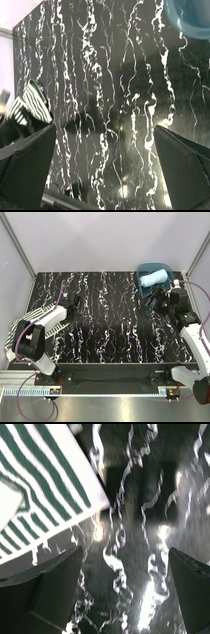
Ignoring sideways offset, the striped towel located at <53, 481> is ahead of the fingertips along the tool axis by 6.2 cm.
